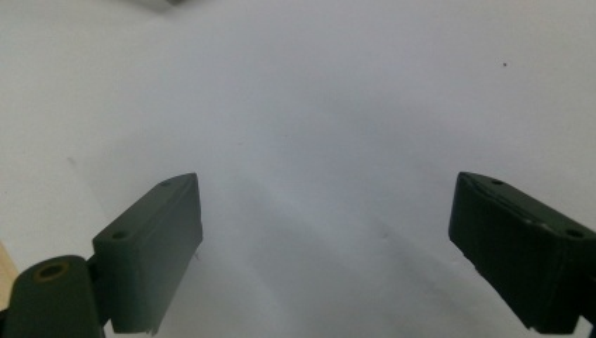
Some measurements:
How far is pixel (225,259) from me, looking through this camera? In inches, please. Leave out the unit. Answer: 4.7
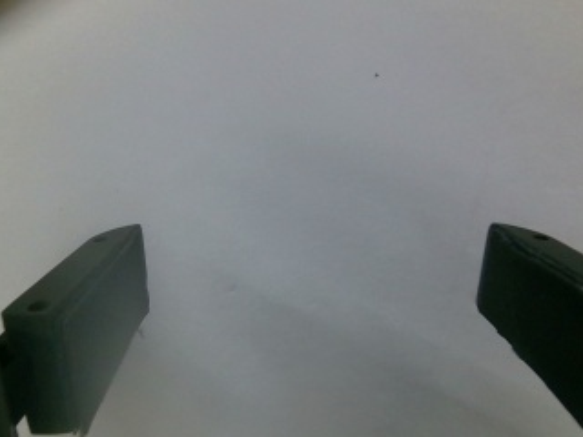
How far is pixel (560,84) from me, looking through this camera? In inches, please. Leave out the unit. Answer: 7.9
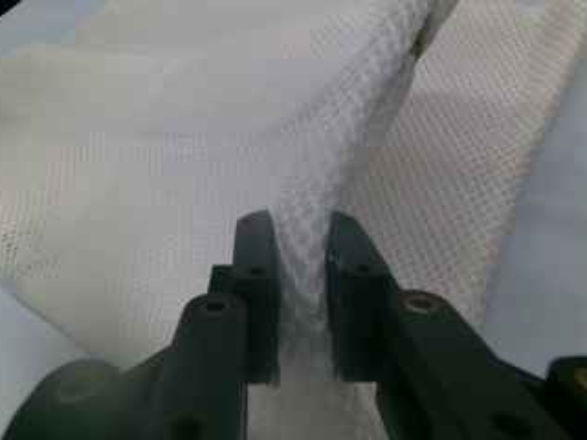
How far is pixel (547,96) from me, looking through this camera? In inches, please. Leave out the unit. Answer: 7.7
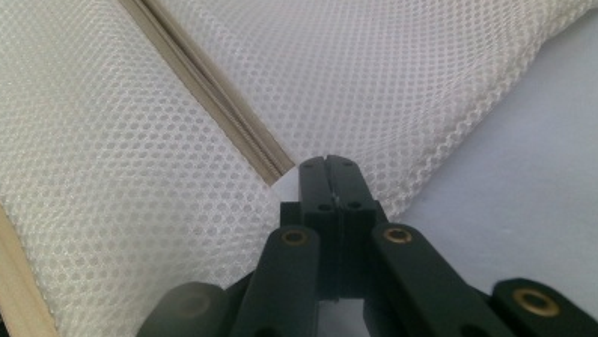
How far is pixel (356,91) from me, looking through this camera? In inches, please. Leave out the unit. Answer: 5.3
